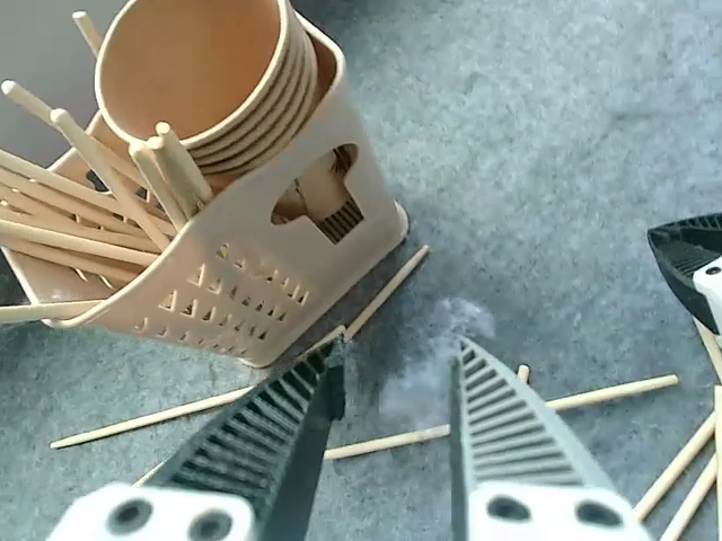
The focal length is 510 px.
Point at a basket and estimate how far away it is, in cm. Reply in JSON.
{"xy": [244, 281], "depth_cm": 23.5}
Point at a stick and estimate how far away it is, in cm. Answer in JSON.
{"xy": [412, 264], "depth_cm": 31.7}
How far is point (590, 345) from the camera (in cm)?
28.1
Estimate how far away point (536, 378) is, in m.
0.283
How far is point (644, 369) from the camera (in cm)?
27.1
